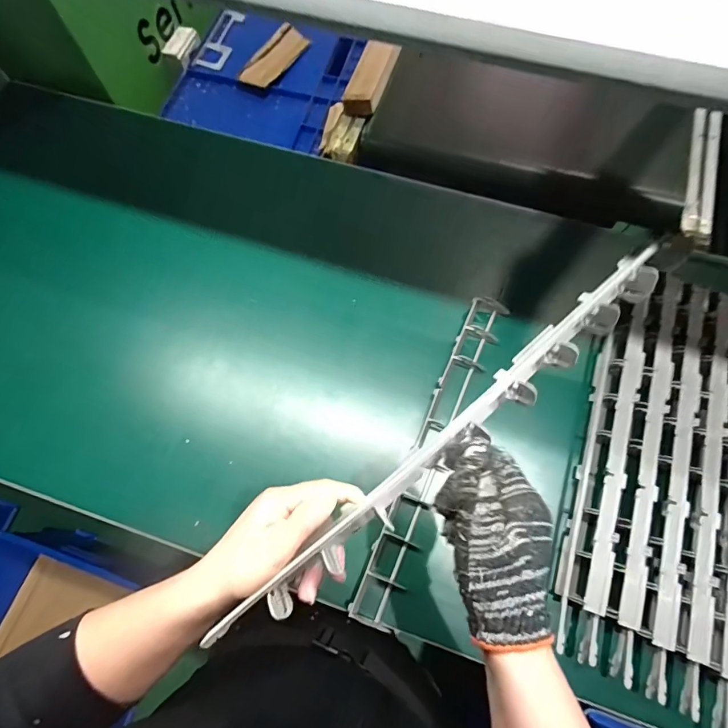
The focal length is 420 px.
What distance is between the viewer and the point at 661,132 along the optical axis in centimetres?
70.8

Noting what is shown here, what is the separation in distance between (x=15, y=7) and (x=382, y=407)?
34.12 inches

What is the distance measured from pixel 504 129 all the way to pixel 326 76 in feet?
1.22

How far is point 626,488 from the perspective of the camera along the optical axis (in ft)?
1.51

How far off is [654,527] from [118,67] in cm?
109.9

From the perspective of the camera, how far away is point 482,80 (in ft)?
2.26

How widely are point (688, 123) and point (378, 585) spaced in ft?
2.80

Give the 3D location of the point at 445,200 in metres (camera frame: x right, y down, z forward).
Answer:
(0.134, -0.267, 0.689)

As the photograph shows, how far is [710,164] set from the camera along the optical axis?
646 millimetres

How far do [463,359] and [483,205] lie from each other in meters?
0.29

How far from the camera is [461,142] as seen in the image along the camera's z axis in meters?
0.74

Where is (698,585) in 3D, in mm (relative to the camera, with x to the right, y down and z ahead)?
(342, 226, 431)

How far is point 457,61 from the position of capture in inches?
27.03

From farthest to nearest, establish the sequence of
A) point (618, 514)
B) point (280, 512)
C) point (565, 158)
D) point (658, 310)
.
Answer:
point (565, 158) → point (658, 310) → point (618, 514) → point (280, 512)

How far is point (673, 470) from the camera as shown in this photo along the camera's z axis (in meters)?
0.47

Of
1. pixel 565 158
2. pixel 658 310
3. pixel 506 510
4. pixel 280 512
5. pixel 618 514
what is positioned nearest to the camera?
pixel 506 510

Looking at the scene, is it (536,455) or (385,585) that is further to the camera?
(536,455)

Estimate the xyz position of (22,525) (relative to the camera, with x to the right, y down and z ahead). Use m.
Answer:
(-1.062, 0.501, 1.310)

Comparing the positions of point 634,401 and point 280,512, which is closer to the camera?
point 280,512

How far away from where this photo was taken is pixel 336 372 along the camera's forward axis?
1.841ft

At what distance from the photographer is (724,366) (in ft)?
1.66

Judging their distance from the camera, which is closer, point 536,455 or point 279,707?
point 279,707

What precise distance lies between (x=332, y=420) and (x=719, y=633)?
455 millimetres
